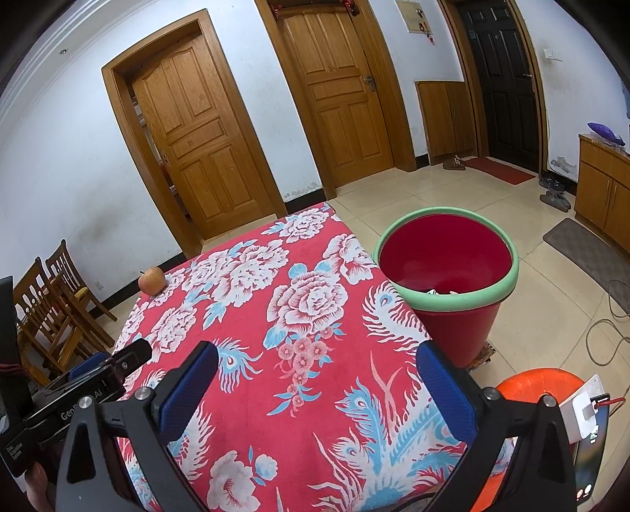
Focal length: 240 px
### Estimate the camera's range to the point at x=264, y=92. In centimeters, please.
140.5 cm

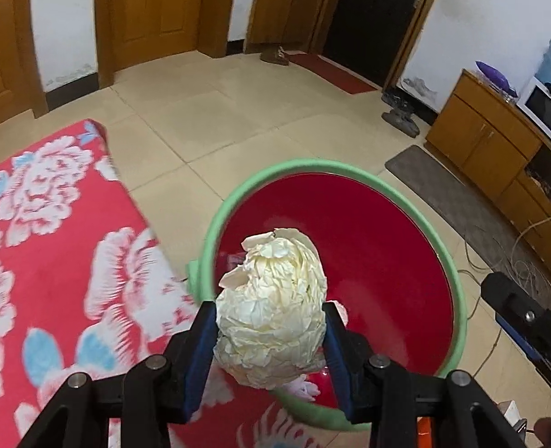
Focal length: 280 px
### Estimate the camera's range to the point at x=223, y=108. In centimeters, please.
133.6 cm

